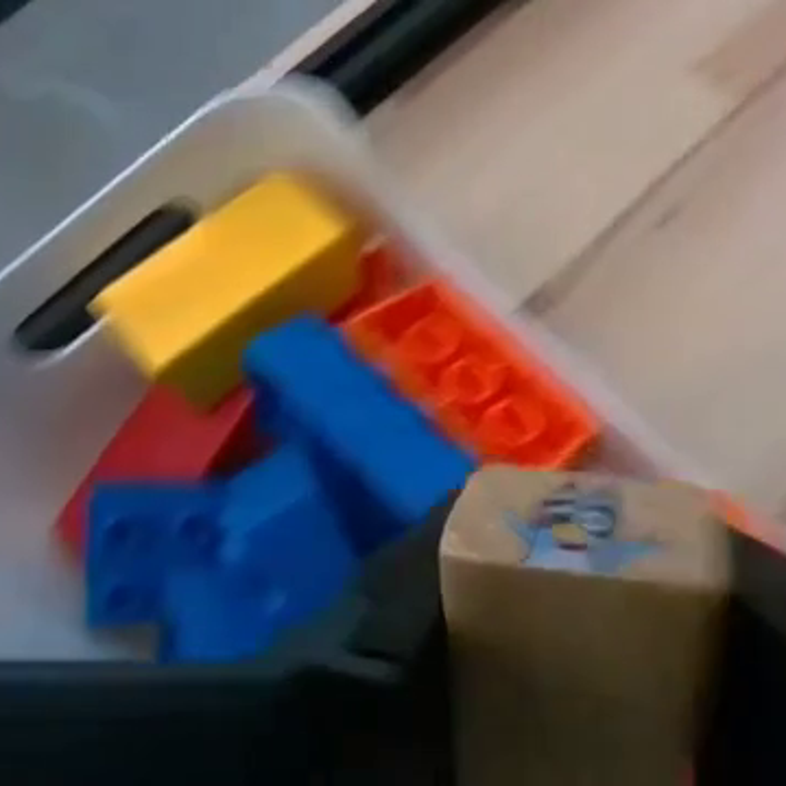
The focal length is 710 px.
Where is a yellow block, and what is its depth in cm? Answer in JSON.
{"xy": [256, 269], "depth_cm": 17.8}
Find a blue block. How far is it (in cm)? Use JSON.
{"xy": [156, 531], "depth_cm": 16.8}
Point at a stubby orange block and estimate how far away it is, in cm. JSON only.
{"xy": [461, 367], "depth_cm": 18.1}
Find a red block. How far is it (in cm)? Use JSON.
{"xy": [180, 444], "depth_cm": 19.3}
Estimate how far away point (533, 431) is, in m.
0.176
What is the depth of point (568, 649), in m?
0.073
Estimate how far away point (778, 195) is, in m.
0.246
